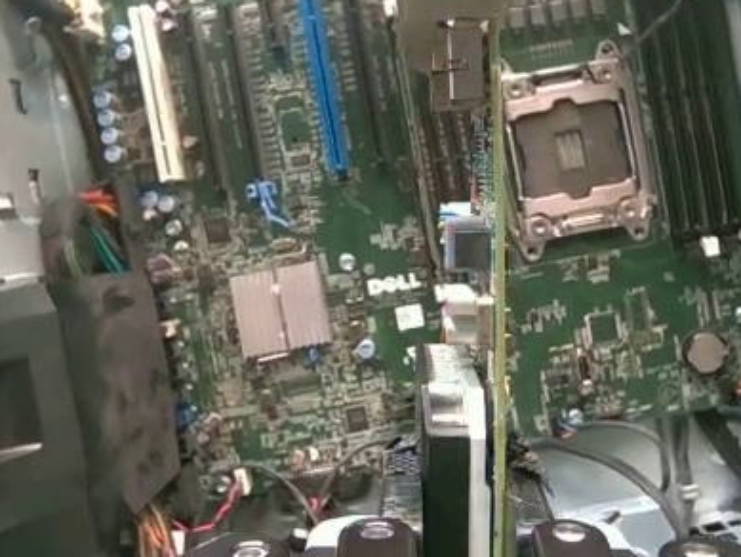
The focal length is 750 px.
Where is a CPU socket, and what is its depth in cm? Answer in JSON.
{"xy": [583, 178], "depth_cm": 37.8}
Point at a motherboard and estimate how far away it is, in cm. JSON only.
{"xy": [296, 159], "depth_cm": 37.5}
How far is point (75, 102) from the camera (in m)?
0.367
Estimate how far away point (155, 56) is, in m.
0.362
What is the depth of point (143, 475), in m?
0.309
